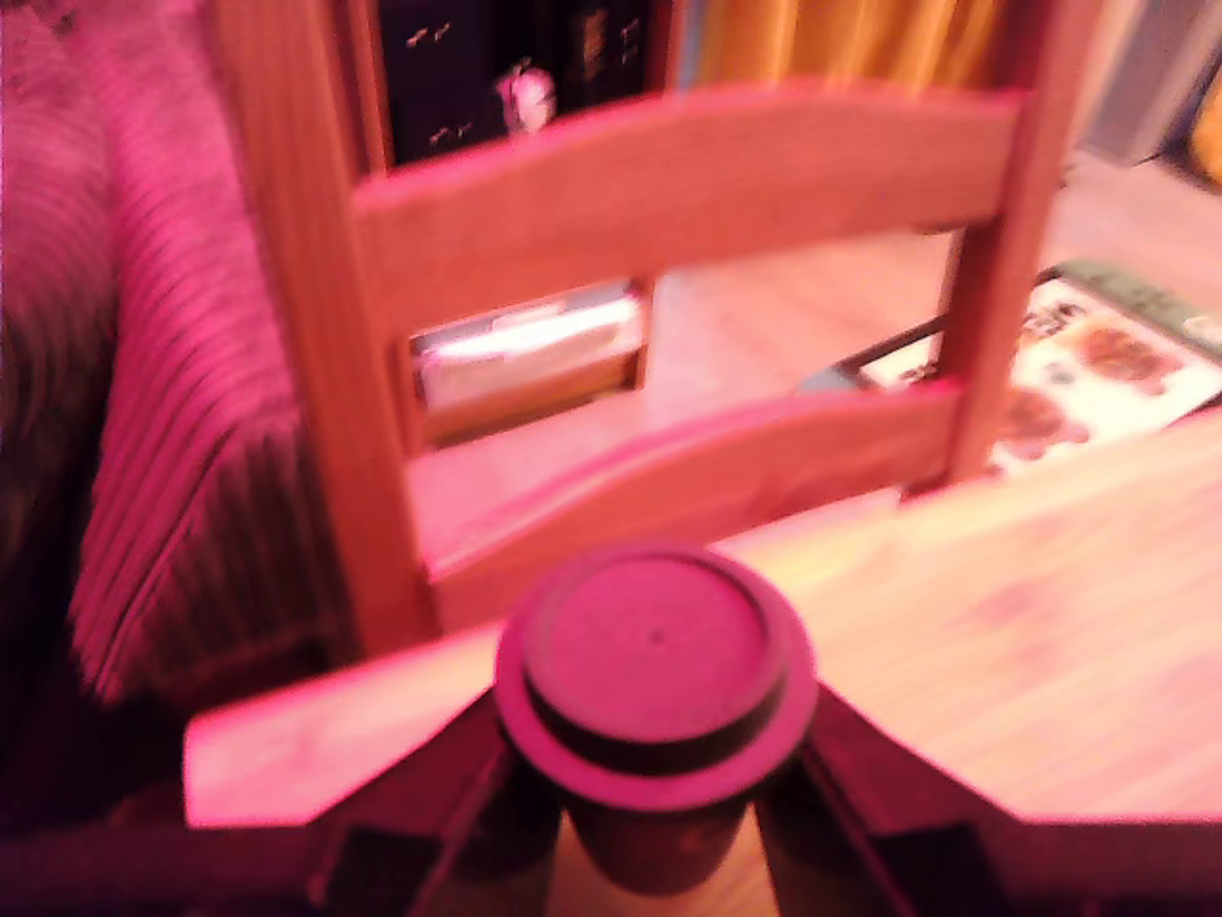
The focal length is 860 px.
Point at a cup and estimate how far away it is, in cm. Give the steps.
Position in the image: (655, 692)
Edge pixels: (517, 615), (762, 780)
Apparent size = √((762 − 517)² + (780 − 615)²) = 295 px
True size ≈ 3.0 cm
Depth = focal length × true size ÷ apparent size = 860 × 3.0 ÷ 295 = 8.7 cm
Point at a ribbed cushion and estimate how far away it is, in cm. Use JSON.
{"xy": [210, 572], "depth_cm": 44.3}
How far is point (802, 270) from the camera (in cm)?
177.4
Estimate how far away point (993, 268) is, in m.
0.40
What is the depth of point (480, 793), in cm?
8.2
